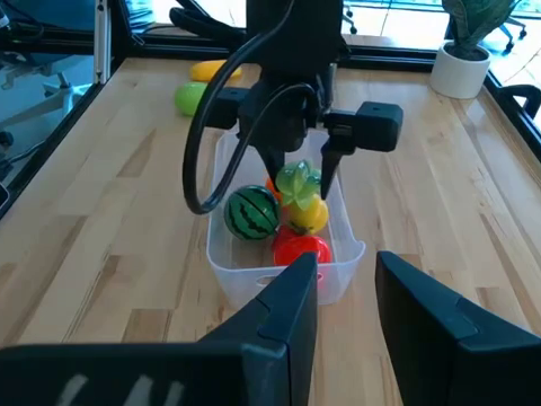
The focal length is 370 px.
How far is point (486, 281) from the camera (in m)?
0.407
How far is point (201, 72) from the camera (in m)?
0.653
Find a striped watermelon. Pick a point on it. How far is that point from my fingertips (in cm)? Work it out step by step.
Where the fingertips would meet: at (349, 267), depth: about 10.9 cm
Striped watermelon: at (250, 206), depth: about 38.8 cm
Forward = object depth - fingertip depth = 38.8 - 10.9 = 27.9 cm
Right of the fingertips: about -7.8 cm
Down from the fingertips: about -1.6 cm
Straight-line distance = sqrt(forward^2 + right^2 + down^2) = sqrt(27.9^2 + (-7.8)^2 + (-1.6)^2) = 29.0 cm
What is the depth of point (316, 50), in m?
0.282
